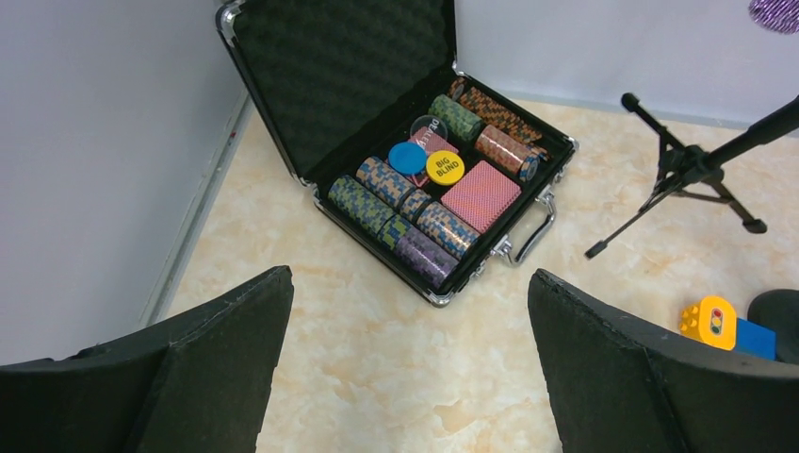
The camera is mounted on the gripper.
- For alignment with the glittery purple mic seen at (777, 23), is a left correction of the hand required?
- No.
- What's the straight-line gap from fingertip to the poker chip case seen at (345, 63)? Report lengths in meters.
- Around 0.374 m.
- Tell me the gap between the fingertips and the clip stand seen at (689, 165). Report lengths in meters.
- Around 0.332 m.
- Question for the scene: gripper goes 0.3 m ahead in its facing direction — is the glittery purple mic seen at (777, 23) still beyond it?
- No.
